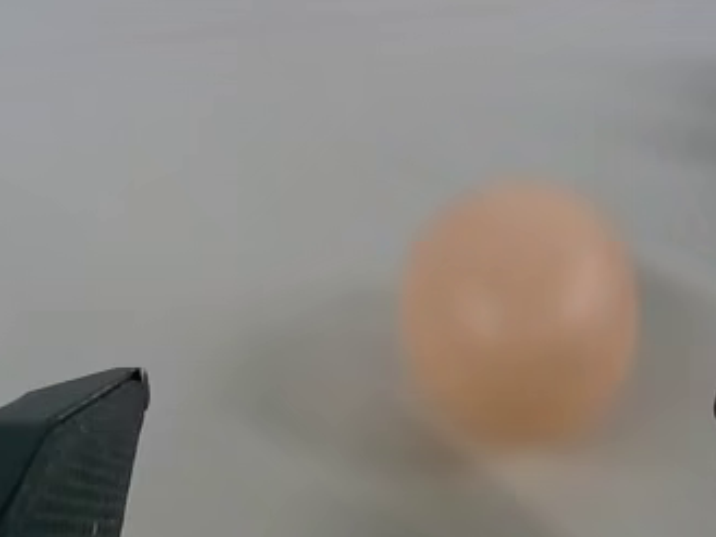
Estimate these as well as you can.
In terms of distance to the camera, which is greater: the surface at (14, 470) or the egg at (519, 311)?
=> egg at (519, 311)
How far into the scene is the surface at (427, 303), counting from the camera in meters?
=> 0.148
Quick one: depth of the surface at (488, 294) in meters?
=> 0.142
Estimate the distance that separates the surface at (488, 294) and the egg at (519, 311). (Unit: meters)
=> 0.006
camera to the surface at (519, 240) distance pls
(Unit: meters)
=> 0.149
Tell me the distance from the camera to the surface at (545, 407). (Unit: meters)
=> 0.141
What's nearer the camera in this picture, the surface at (475, 481) or the surface at (109, 401)?
=> surface at (109, 401)
